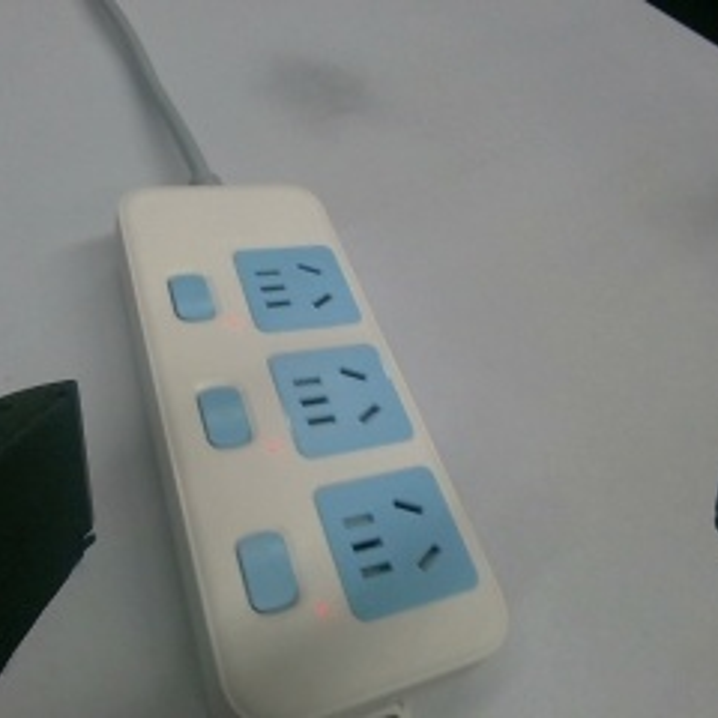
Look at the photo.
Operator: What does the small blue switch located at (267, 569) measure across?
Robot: Around 0.012 metres
